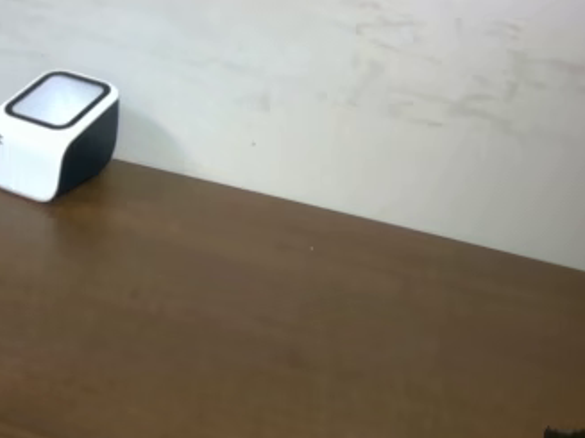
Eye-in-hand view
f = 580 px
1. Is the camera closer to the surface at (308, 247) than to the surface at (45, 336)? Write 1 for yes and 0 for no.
0
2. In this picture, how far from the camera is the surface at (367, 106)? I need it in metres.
0.596 m
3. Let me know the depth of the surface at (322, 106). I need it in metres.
0.600 m
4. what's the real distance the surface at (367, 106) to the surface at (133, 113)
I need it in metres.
0.246 m
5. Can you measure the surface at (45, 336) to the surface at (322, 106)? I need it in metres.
0.362 m
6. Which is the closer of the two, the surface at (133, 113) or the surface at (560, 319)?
The surface at (560, 319)
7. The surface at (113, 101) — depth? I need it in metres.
0.552 m
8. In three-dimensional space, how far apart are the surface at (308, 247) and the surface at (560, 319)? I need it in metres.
0.233 m
